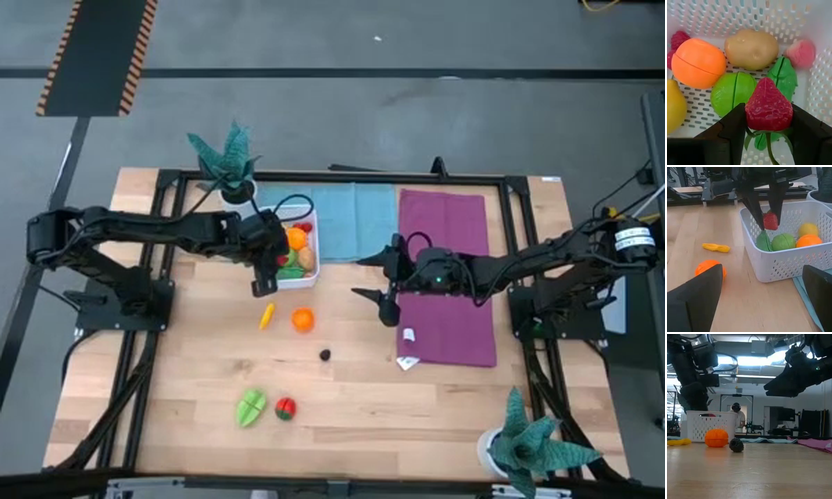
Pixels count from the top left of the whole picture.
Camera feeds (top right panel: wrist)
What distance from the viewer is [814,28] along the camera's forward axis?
136 mm

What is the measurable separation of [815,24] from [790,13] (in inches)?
0.98

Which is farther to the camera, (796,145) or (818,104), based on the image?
(818,104)

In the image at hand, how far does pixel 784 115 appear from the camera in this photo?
0.265ft

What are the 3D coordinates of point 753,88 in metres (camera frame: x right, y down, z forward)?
(0.004, 0.006, 0.142)

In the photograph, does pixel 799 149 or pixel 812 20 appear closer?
pixel 799 149

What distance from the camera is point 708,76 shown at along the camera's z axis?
0.457ft

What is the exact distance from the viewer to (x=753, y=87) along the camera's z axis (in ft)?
0.47

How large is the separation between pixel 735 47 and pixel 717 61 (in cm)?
2.3

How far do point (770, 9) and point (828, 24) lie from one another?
0.05 m

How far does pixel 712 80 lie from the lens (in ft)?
0.47

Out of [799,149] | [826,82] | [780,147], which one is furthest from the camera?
[780,147]

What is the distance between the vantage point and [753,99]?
8.8 cm

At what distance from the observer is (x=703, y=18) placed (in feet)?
0.51

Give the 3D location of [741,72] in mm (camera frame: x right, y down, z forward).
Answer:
(-8, -10, 149)

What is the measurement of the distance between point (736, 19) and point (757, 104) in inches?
3.99

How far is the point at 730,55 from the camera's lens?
0.15 meters
